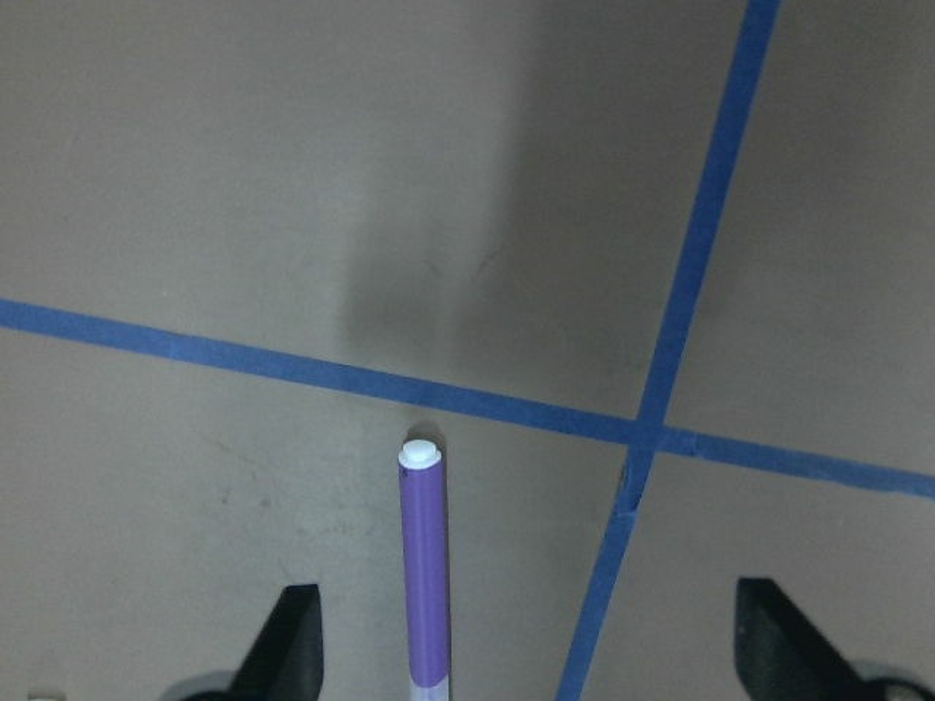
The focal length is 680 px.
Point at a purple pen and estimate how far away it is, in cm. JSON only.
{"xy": [420, 459], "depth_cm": 23.7}
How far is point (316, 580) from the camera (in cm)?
26.3
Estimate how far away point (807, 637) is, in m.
0.118
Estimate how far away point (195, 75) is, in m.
0.211
